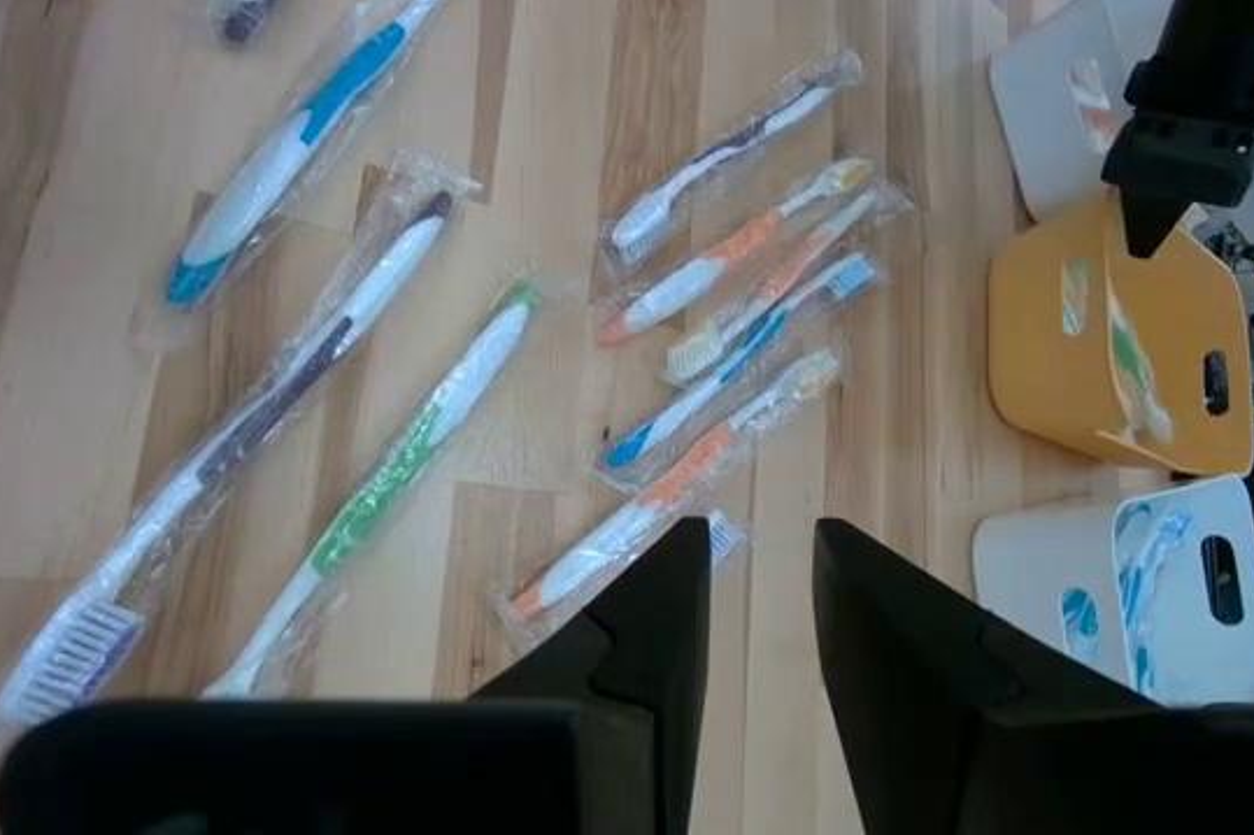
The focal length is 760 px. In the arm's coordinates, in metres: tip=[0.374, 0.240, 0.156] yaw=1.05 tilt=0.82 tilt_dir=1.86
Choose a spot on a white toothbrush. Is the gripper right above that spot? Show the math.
White toothbrush: at (82, 640)
Going straight down, the gripper lands at: (420, 559)
Error right in the image ≈ -0.083 m
Error up in the image ≈ -0.021 m
Image right, in the arm's axes = (cos(yaw), sin(yaw)) = (cos(1.05), sin(1.05)) = (0.498, 0.867)
Image up, in the arm's axes = (-sin(yaw), cos(yaw)) = (-0.867, 0.498)
Move = error right · image right + error up · image up = -0.083 · (0.498, 0.867) + (-0.021) · (-0.867, 0.498) = (-0.023, -0.082) m
New position = tip + move = (0.374, 0.240) + (-0.023, -0.082) = (0.351, 0.158) m
Length of the move = √((-0.023)² + (-0.082)²) = 0.085 m
Lined up (within 0.02 m)? 0.085 ≥ 0.02, so no
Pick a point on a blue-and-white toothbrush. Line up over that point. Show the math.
Blue-and-white toothbrush: at (848, 275)
Going straight down, the gripper lands at: (420, 559)
Error right in the image ≈ 0.192 m
Error up in the image ≈ 0.138 m
Image right, in the arm's axes = (cos(yaw), sin(yaw)) = (cos(1.05), sin(1.05)) = (0.498, 0.867)
Image up, in the arm's axes = (-sin(yaw), cos(yaw)) = (-0.867, 0.498)
Move = error right · image right + error up · image up = 0.192 · (0.498, 0.867) + 0.138 · (-0.867, 0.498) = (-0.024, 0.235) m
New position = tip + move = (0.374, 0.240) + (-0.024, 0.235) = (0.350, 0.475) m
Length of the move = √((-0.024)² + 0.235²) = 0.236 m
Lined up before moving (within 0.02 m)? 0.236 ≥ 0.02, so no
